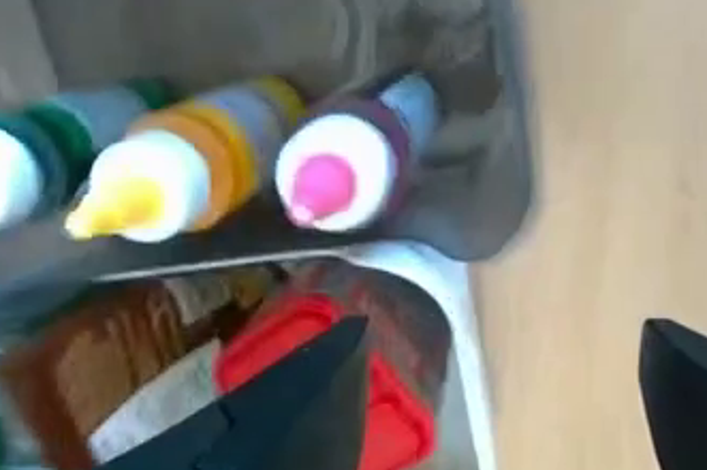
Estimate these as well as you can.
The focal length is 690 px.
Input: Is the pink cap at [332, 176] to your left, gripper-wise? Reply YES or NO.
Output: YES
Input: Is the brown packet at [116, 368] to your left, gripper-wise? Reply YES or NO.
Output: YES
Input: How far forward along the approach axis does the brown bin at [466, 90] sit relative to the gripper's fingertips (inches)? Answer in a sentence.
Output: Counting only the direction the gripper points, the brown bin at [466, 90] is ahead of the jaw tips by 6 inches.
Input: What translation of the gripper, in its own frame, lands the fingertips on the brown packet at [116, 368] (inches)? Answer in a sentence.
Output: The gripper should go 4 inches left, 2 inches down and 3 inches forward.
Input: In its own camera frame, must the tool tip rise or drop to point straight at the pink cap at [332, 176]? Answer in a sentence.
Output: Seen from the hand camera, aiming at the pink cap at [332, 176] calls for a shift up.
